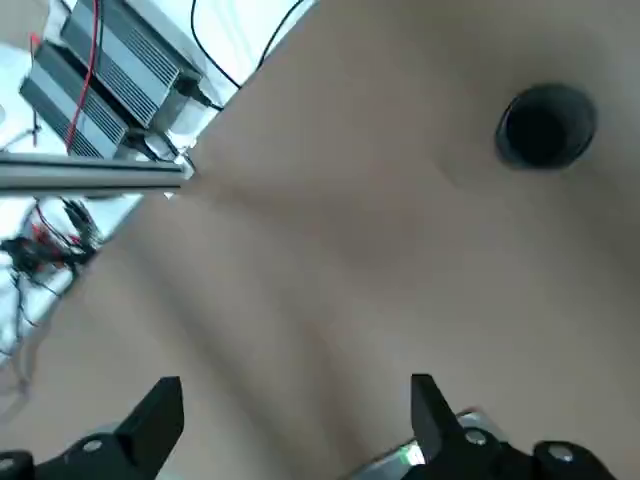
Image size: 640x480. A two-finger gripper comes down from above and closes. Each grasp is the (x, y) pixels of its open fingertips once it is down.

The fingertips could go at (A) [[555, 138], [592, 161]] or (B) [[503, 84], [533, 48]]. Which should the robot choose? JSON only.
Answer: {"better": "A", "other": "misses"}

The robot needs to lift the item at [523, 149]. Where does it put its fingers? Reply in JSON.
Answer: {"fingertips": [[511, 94], [517, 173]]}

